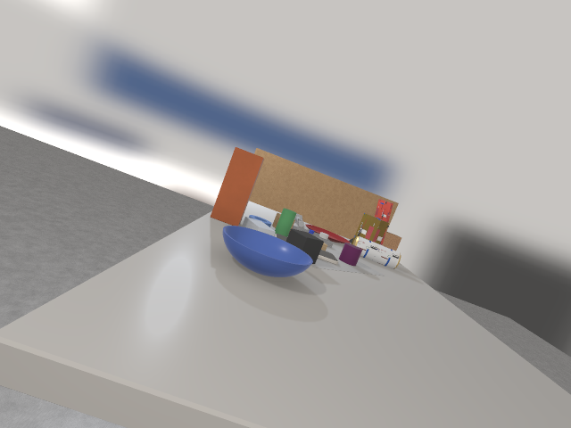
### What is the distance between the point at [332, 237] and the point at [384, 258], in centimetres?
22 cm

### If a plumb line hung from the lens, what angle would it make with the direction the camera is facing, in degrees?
83°

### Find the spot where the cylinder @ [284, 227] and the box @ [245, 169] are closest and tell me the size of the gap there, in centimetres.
8 cm

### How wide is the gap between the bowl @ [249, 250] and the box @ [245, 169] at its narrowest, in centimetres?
16 cm

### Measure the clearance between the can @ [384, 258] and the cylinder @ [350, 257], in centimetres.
13 cm

